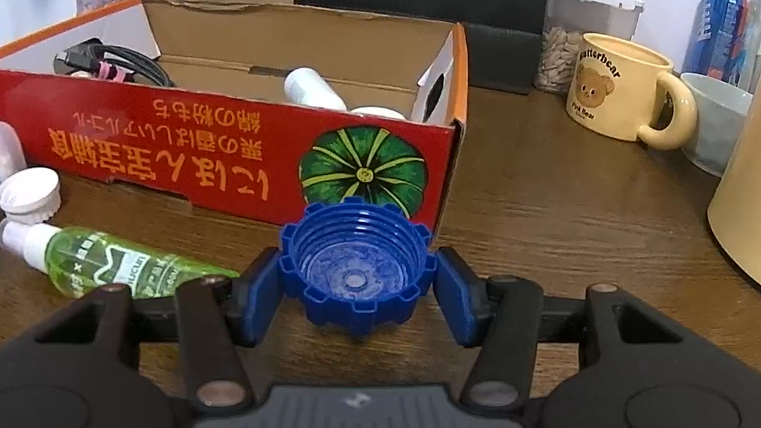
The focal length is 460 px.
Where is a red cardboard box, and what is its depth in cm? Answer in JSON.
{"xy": [221, 141], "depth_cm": 22.2}
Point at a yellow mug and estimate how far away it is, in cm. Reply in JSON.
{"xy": [623, 82], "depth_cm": 36.1}
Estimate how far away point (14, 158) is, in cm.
22.9
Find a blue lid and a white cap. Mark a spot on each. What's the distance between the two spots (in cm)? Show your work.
Blue lid: pixel (359, 268), depth: about 14.8 cm
White cap: pixel (27, 197), depth: about 21.0 cm
Gap across the image: about 18.7 cm
Depth gap = 21.0 - 14.8 = 6.2 cm
Straight-line distance = sqrt(gap across the image^2 + depth gap^2) = sqrt(18.7^2 + 6.2^2) = 19.7 cm
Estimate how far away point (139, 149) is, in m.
0.237
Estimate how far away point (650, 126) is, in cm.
37.7
